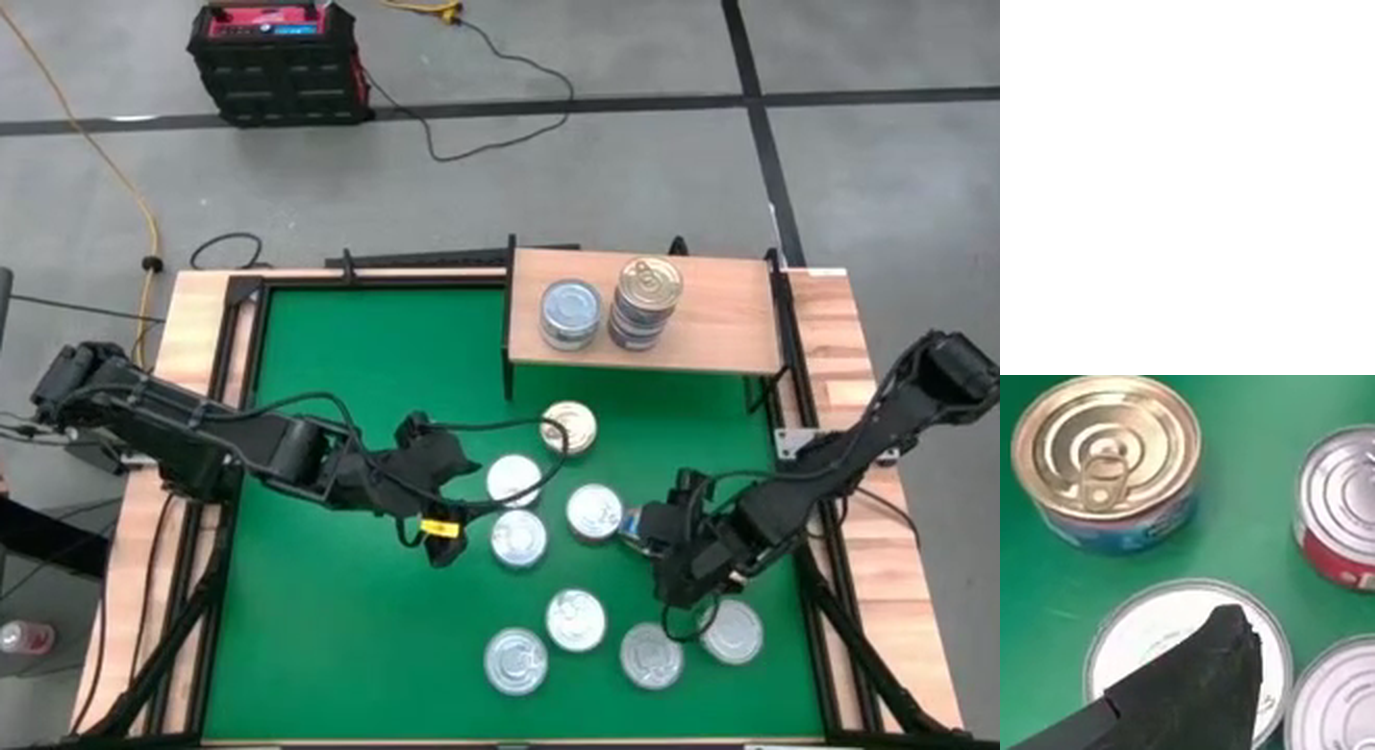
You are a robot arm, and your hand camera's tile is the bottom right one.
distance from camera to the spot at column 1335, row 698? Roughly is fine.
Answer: 29 centimetres
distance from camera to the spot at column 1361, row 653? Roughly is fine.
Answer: 30 centimetres
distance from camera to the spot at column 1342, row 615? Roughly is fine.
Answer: 35 centimetres
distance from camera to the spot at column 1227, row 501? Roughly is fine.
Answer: 38 centimetres
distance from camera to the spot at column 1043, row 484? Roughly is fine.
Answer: 34 centimetres
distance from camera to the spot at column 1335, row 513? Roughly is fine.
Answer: 34 centimetres
